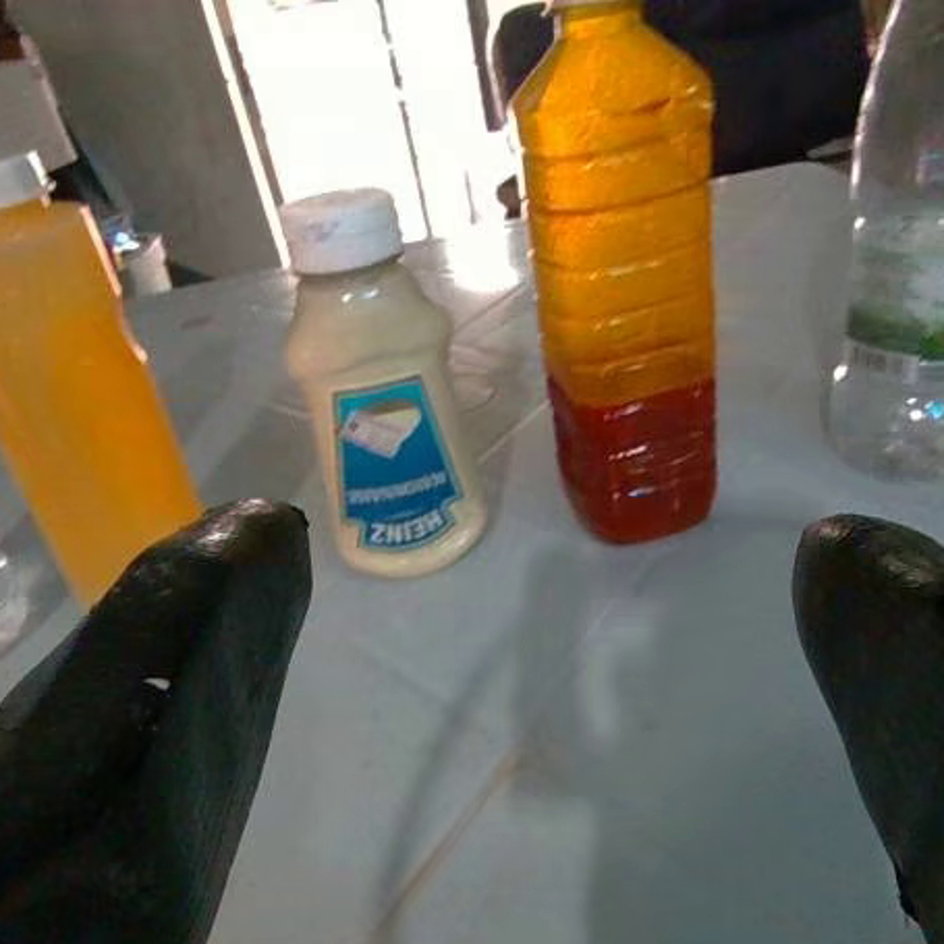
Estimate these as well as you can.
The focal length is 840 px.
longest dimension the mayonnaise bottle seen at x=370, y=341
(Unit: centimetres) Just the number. 13.9
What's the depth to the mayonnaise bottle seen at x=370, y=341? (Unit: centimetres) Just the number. 27.7
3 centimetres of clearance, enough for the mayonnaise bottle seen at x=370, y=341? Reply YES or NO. NO.
